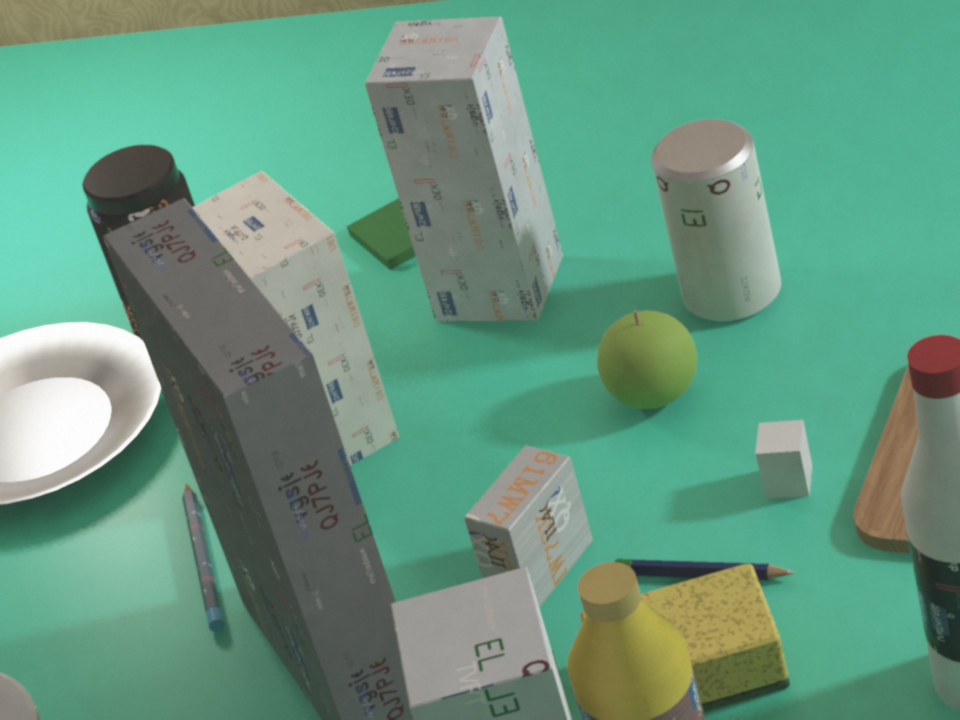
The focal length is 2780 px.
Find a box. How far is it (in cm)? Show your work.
Location: (465, 168)
Endpoints: (425, 20), (502, 320)
Apparent span = √((502 − 425)² + (320 − 20)²) = 310 px
Real span ≈ 21.1 cm
Distance = focal length × real span / apparent span = 2780 × 21.1 / 310 = 189.2 cm
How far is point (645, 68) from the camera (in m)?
2.086
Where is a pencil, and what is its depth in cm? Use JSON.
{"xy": [697, 568], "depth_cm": 163.8}
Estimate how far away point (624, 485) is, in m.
1.723
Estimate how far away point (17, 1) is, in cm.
230.2
